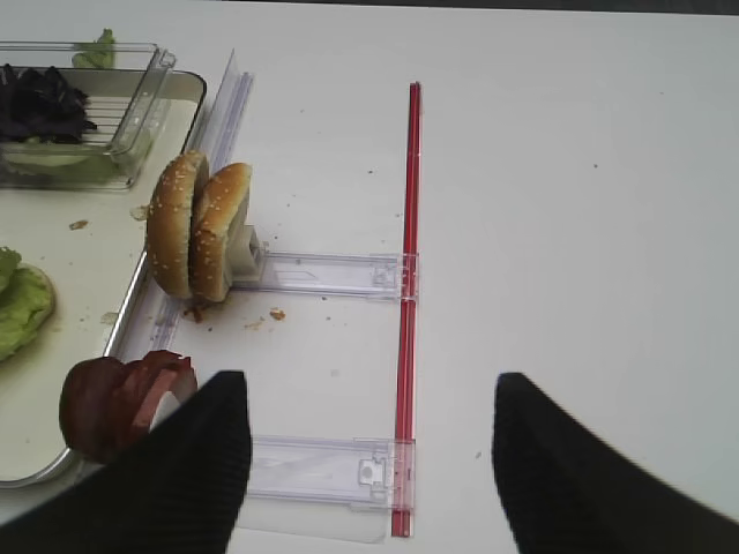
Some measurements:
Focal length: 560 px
Q: Suppose you drive the end effector forward by 40 cm. Would you still come up short of the tray at pixel x=90, y=260?
A: No
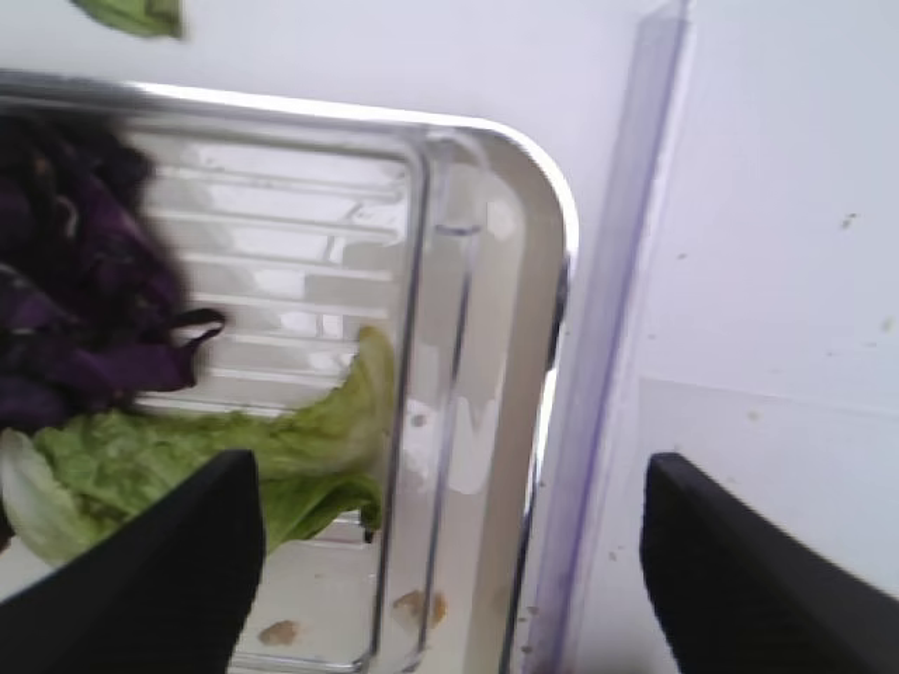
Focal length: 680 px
Q: Suppose you drive the end effector forward by 20 cm. Would you still come up short of the lettuce at pixel x=86, y=476?
A: No
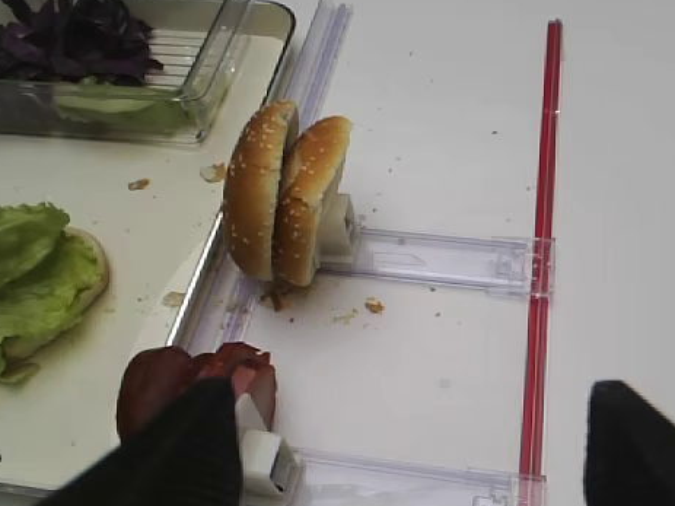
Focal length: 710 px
Q: Suppose you drive the end effector forward by 10 cm. Would you still come up short of the tray at pixel x=38, y=433?
A: Yes
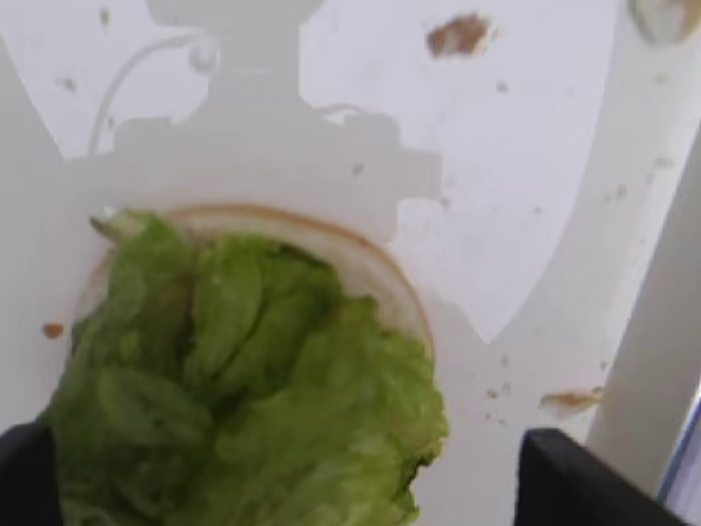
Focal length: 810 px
Q: Suppose you drive the end effector forward by 2 cm. Would you still come up short of the lettuce scrap?
A: Yes
